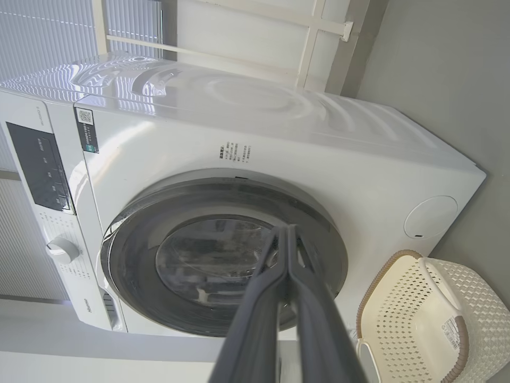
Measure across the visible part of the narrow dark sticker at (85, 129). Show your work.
Physical span ≈ 6.1 cm
Edges: (82, 108), (90, 152)
Span in the image = √((90 - 82)² + (152 - 108)²) = 45 px
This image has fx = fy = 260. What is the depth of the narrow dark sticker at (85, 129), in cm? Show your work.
Depth = focal length × physical span / span in the image = 260 × 6.1 / 45 = 35.2 cm
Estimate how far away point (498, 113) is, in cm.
44.9
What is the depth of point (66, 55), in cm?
94.2
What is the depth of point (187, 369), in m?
1.461
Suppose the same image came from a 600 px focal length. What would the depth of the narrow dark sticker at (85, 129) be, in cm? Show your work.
Depth = focal length × physical span / span in the image = 600 × 6.1 / 45 = 81.3 cm
